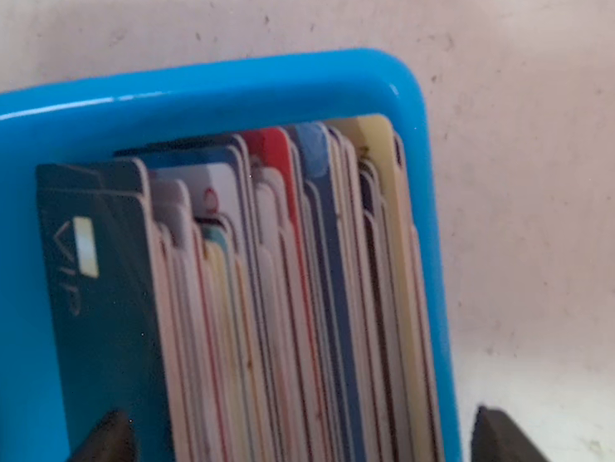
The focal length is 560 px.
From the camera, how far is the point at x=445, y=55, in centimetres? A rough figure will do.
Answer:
14 cm.
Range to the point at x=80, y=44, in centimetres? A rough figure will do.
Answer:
13 cm.
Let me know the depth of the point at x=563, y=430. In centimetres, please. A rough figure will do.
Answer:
15 cm.
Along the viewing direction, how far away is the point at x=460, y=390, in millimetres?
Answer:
152 mm.
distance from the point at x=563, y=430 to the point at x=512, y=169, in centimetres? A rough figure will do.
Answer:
6 cm.
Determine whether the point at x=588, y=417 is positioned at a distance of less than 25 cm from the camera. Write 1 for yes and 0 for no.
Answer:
1
